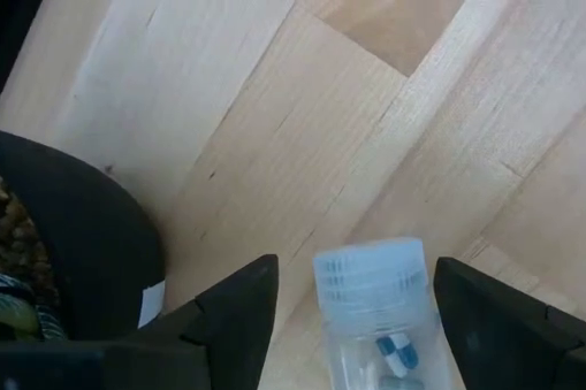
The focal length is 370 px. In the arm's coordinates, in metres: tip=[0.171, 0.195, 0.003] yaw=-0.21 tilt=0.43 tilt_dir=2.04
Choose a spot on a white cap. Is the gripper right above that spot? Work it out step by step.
White cap: pixel (371, 275)
Spot straight below the gripper: (359, 275)
Error right in the picture ≈ 0.004 m
Error up in the picture ≈ 0.001 m
Picture right, in the arm's axes = (cos(yaw), sin(yaw)) = (cos(-0.21), sin(-0.21)) = (0.978, -0.208)
Picture up, in the arm's axes = (-sin(yaw), cos(yaw)) = (0.208, 0.978)
Move = error right × picture right + error up × picture up = 0.004 × (0.978, -0.208) + 0.001 × (0.208, 0.978) = (0.004, 0.000) m
Goal = tip + move = (0.171, 0.195) + (0.004, 0.000) = (0.175, 0.195) m
Distance to move = √(0.004² + 0.000²) = 0.004 m
Lined up (within 0.02 m)? 0.004 < 0.02, so yes
